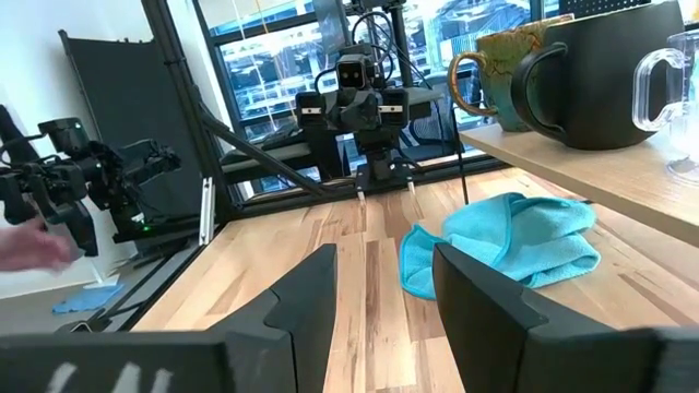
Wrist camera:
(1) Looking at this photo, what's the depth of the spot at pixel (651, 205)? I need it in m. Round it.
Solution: 0.2 m.
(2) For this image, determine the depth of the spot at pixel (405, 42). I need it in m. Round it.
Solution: 1.4 m.
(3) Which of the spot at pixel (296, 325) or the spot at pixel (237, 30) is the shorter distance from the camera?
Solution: The spot at pixel (296, 325).
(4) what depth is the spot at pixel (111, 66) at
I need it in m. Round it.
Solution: 2.9 m.
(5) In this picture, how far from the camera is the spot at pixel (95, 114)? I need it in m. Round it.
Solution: 2.7 m.
